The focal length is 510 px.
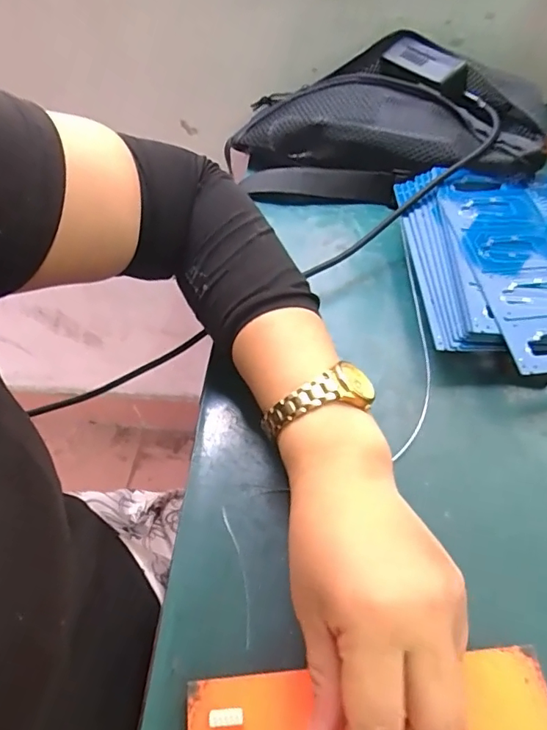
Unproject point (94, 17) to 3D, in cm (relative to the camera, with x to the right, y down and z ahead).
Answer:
(-18.3, -35.4, 50.5)

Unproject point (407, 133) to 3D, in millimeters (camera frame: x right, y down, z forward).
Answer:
(115, -199, 435)

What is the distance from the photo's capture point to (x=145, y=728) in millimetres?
249

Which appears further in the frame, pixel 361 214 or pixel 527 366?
pixel 361 214

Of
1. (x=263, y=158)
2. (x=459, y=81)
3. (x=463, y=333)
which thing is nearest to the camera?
(x=463, y=333)

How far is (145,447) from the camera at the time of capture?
4.194 feet

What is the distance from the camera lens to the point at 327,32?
1.722 feet

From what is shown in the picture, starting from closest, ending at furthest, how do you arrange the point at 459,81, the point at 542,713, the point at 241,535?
the point at 542,713 → the point at 241,535 → the point at 459,81

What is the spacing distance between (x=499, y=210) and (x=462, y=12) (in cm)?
22.4

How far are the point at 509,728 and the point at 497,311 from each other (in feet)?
0.74

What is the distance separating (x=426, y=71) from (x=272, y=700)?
0.48 meters

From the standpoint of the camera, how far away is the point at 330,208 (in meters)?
0.47

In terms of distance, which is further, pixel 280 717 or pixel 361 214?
pixel 361 214

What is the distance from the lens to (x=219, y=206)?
0.31 m

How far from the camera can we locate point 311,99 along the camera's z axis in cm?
47.6

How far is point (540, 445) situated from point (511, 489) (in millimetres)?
39

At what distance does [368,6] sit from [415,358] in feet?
1.19

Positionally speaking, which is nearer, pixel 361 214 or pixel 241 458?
pixel 241 458

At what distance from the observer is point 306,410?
0.26 m

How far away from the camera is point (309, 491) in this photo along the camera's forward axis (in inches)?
9.44

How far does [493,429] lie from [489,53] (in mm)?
397

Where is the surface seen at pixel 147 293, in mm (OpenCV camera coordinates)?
(-223, -126, 888)

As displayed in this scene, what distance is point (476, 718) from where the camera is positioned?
23.2 cm
